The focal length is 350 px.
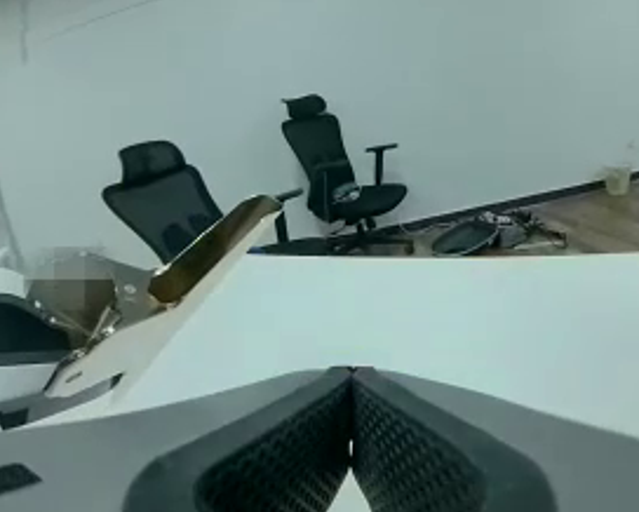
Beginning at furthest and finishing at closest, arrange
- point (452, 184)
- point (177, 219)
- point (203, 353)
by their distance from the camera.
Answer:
1. point (452, 184)
2. point (177, 219)
3. point (203, 353)

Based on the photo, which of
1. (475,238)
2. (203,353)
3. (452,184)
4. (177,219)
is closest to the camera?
(203,353)

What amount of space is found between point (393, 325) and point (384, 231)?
93.15 inches

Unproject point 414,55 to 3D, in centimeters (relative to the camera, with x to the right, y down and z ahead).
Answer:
(67.2, -143.2, 221.7)

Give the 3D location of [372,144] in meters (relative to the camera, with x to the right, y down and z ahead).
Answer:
(0.380, -0.806, 2.466)

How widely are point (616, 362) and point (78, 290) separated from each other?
35.5cm

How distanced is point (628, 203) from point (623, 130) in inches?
30.78

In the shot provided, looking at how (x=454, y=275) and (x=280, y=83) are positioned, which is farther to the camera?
(x=280, y=83)

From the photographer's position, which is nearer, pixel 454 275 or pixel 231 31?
pixel 454 275

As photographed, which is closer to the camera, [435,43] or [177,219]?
[177,219]

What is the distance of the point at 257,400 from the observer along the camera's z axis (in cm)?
10.2

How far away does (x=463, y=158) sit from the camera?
2505 mm

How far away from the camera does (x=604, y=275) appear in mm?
336

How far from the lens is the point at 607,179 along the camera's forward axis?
244.3 centimetres

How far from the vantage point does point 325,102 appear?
2.305 m

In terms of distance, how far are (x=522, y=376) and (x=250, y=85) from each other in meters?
2.509

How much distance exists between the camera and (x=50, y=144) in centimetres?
245.5

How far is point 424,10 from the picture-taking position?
6.860ft

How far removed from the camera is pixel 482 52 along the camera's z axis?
219.4cm

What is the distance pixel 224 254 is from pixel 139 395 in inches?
11.32

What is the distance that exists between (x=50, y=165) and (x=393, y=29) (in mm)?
2915

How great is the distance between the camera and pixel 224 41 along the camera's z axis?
2.186m

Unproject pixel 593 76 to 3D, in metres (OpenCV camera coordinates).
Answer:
(2.300, -1.441, 2.215)
